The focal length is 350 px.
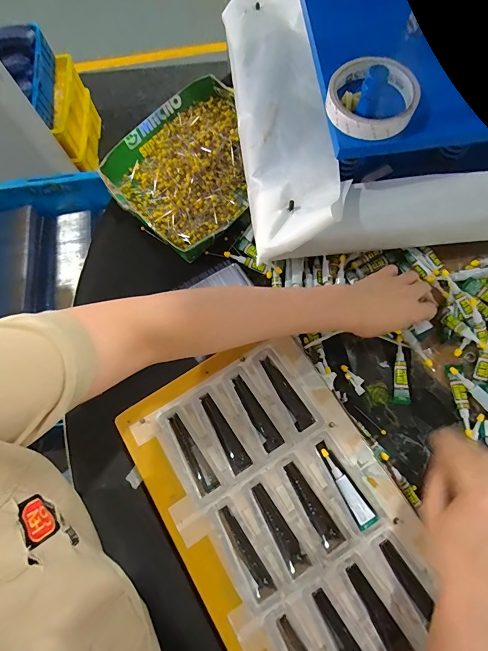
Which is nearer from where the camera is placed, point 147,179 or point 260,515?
point 260,515

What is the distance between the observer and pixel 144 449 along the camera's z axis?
1.273 ft

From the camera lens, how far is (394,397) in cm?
42.6

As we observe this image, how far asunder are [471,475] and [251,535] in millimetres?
218

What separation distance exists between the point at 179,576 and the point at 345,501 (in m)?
0.204

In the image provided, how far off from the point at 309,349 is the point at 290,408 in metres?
0.078

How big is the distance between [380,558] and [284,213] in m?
0.384

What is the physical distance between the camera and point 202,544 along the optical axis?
0.359 meters

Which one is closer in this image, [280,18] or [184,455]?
[184,455]

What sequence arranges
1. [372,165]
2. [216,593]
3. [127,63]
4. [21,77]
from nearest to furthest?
1. [216,593]
2. [372,165]
3. [21,77]
4. [127,63]

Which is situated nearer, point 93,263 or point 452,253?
point 452,253

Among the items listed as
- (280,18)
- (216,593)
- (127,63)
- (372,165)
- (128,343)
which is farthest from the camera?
(127,63)

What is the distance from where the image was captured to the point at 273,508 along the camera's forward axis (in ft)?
1.238

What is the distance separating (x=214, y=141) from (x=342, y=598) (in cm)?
58.9

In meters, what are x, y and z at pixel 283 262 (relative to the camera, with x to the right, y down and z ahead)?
(0.054, -0.086, 0.471)

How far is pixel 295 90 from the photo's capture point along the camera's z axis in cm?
45.7

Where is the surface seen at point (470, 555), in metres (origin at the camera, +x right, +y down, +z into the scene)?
(0.183, 0.186, 0.280)

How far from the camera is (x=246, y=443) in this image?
1.271 feet

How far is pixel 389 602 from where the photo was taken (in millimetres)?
343

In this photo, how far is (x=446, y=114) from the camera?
1.188 ft

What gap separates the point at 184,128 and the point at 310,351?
0.391m

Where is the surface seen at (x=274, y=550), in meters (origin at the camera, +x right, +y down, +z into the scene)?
(0.031, 0.230, 0.353)

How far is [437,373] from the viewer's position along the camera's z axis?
0.436m
